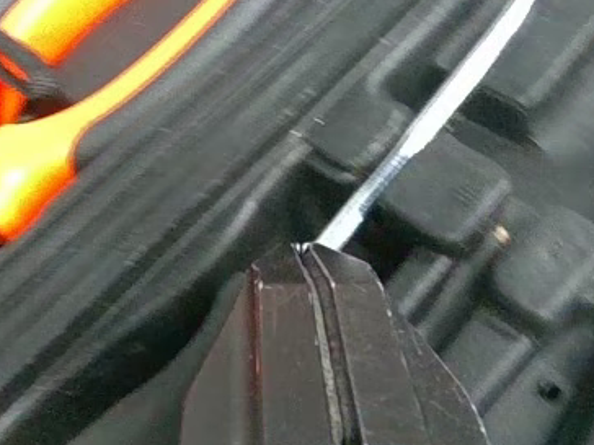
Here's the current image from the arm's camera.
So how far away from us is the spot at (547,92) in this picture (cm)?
About 12 centimeters
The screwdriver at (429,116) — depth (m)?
About 0.12 meters
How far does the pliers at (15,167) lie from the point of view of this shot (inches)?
About 4 inches
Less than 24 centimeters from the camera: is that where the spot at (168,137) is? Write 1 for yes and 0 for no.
1
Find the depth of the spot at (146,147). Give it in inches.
About 4 inches
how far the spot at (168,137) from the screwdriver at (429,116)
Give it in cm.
About 5 centimeters
